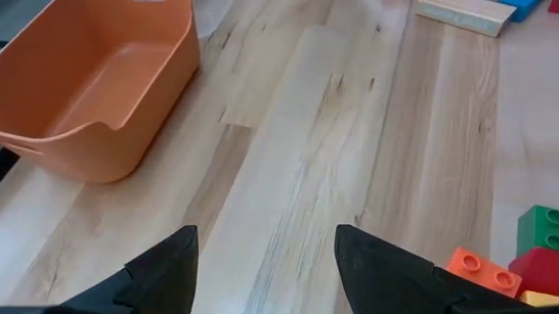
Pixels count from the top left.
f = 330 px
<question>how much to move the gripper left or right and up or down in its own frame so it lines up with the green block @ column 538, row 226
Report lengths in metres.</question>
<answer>Right 0.160 m and down 0.031 m</answer>
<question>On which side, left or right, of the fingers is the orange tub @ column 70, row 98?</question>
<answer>Left</answer>
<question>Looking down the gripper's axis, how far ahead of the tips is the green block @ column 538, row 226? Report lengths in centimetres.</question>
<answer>Roughly 7.0 cm</answer>
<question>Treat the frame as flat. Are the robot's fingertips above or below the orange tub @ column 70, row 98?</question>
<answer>Below</answer>
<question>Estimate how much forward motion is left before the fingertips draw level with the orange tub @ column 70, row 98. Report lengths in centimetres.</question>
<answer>Roughly 26.3 cm</answer>
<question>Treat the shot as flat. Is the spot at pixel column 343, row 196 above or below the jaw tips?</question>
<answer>Above</answer>
